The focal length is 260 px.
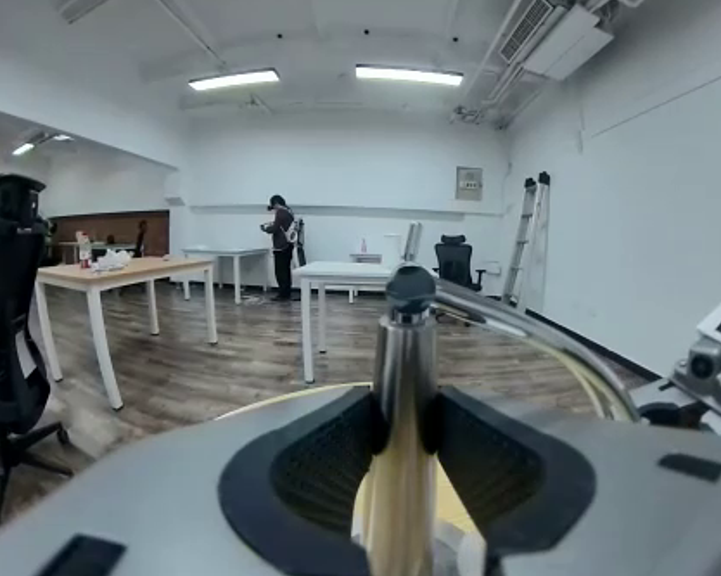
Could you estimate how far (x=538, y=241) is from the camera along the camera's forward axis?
112.29 inches

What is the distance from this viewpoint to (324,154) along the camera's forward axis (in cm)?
388.0

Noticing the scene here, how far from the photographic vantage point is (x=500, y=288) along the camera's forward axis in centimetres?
391.6

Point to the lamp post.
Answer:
(403,435)

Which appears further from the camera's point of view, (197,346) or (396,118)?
(396,118)

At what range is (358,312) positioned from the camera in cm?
340.0

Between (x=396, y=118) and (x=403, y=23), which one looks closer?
(x=403, y=23)

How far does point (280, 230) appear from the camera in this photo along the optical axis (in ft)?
12.201

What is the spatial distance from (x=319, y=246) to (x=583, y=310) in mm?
3733

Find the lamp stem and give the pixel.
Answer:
(400, 383)

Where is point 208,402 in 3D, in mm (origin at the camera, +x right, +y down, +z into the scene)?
(-915, 688, 1449)

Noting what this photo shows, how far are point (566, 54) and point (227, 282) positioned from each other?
5607mm

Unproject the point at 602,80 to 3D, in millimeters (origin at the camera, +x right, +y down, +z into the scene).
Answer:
(2325, -2015, 1410)

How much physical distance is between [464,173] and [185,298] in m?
4.715

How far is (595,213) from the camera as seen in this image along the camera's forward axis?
1890 millimetres

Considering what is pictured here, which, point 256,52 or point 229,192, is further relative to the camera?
point 229,192

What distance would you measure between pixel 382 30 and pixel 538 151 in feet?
8.307

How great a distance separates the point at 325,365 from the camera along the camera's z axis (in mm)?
2023

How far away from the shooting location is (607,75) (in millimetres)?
1326
